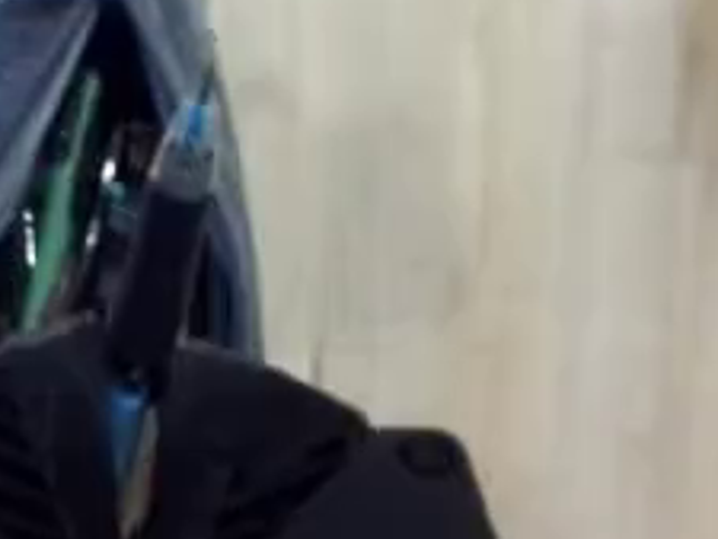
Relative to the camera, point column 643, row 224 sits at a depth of 47 cm.
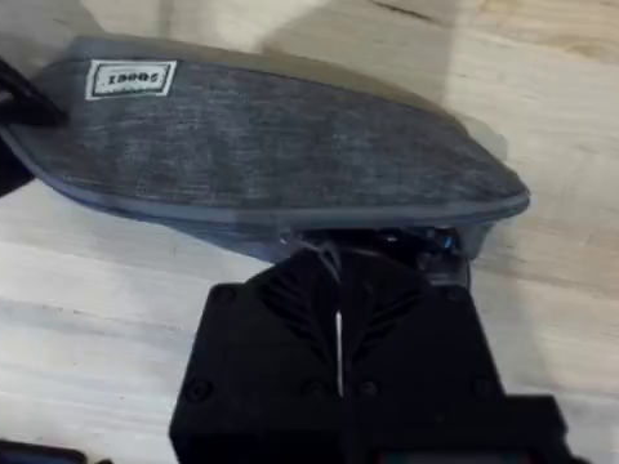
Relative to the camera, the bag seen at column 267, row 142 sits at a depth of 20 cm.
